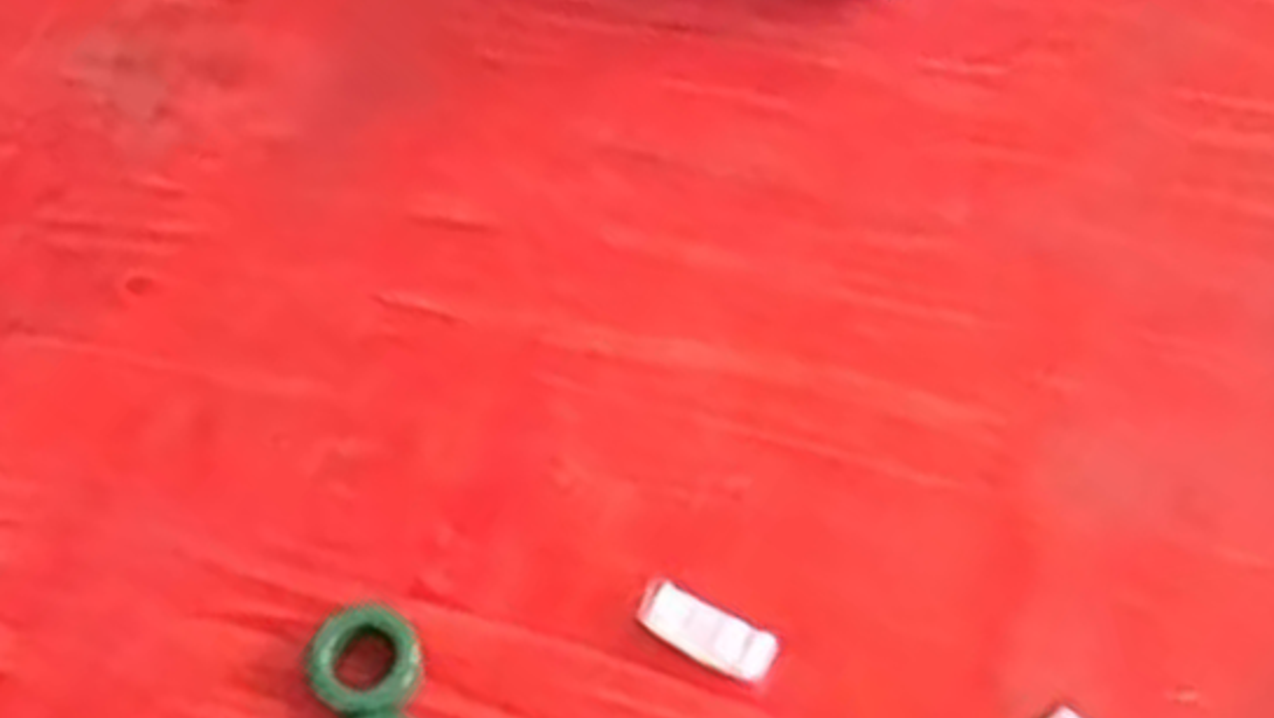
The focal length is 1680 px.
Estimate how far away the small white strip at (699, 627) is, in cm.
47.0
